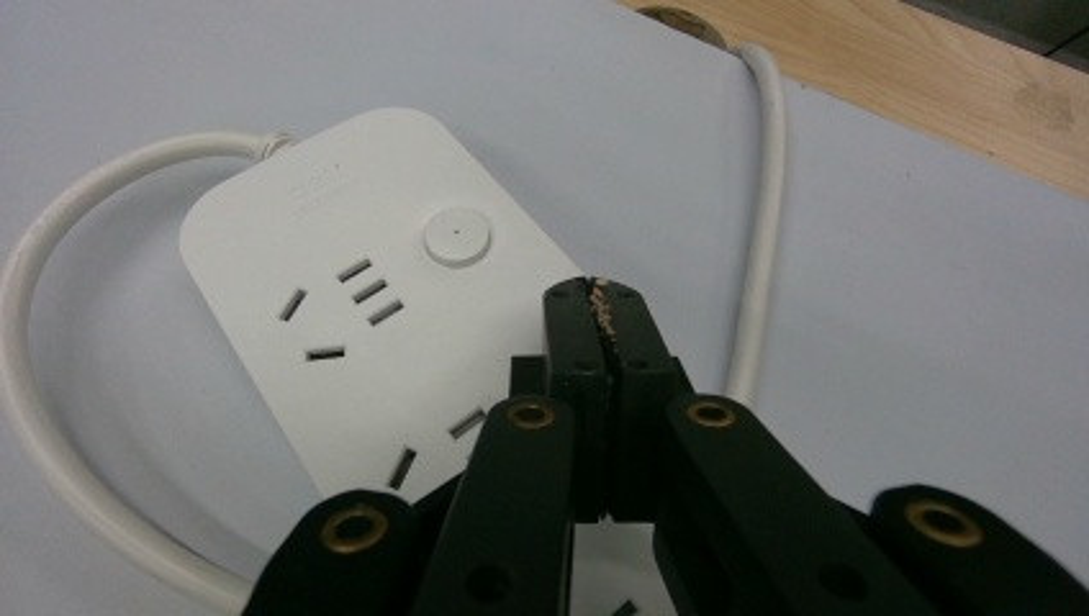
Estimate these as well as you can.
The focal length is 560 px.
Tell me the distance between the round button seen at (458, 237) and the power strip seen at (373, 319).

About 2.5 centimeters apart.

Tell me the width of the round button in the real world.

1.5 centimeters

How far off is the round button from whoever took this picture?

Its depth is about 12.0 centimeters.

